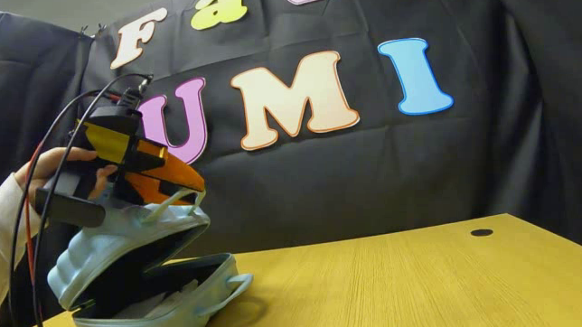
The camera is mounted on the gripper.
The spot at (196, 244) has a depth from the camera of 966mm.
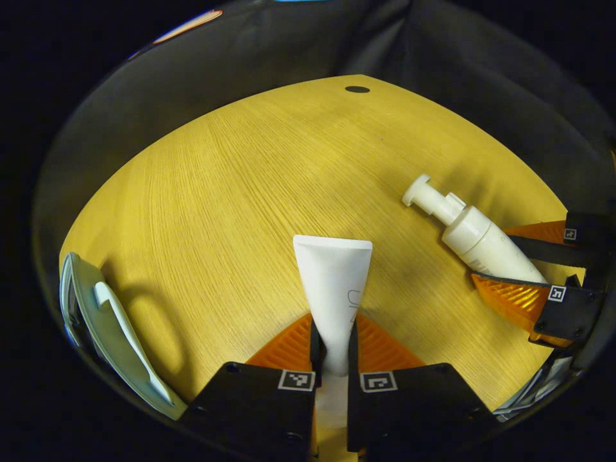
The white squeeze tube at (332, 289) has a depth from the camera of 120mm.
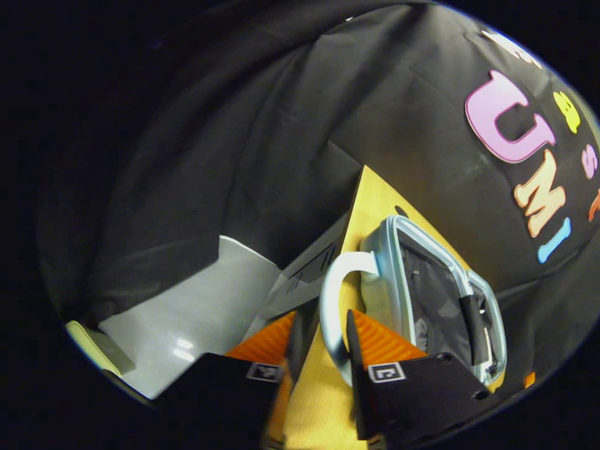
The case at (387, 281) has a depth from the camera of 178mm.
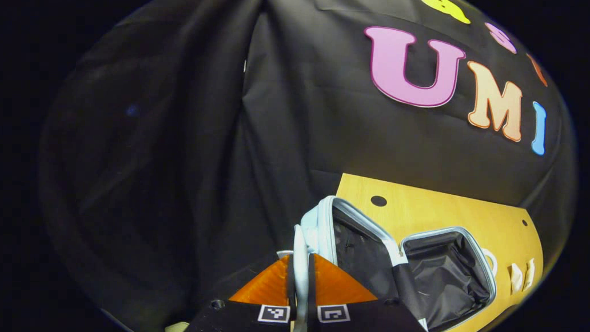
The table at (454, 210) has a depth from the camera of 457mm.
